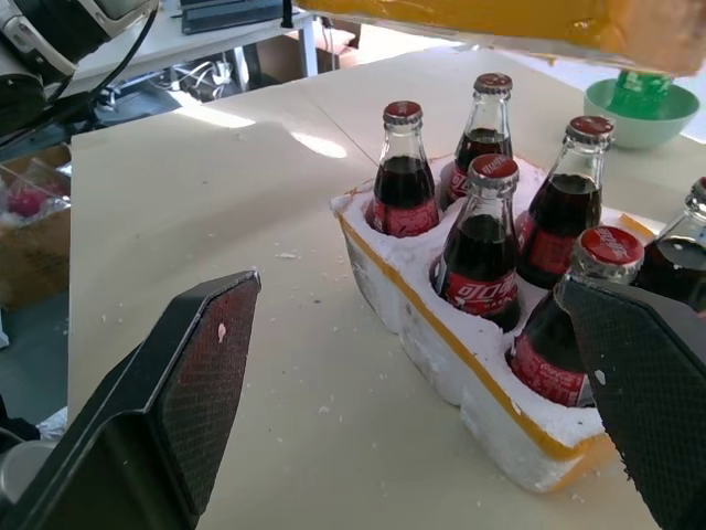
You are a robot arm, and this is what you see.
(1) Please report the distance between the lens and point [661, 476].
Solution: 6.7 centimeters.
(2) What's the distance from my viewpoint to point [460, 289]?
Solution: 27.5 centimeters.
(3) what is distance of point [286, 95] to the camera
Solution: 78.2 centimeters.
(4) Point [320, 126] vs point [451, 443]: how much deeper into the scene is the first?
Solution: 37.1 centimeters.
(5) Is the gap between the camera and point [175, 375] smaller than 10 centimeters? Yes or no?
Solution: Yes.
(6) How far back from the lens is point [641, 423]?
Solution: 7.1 centimeters.
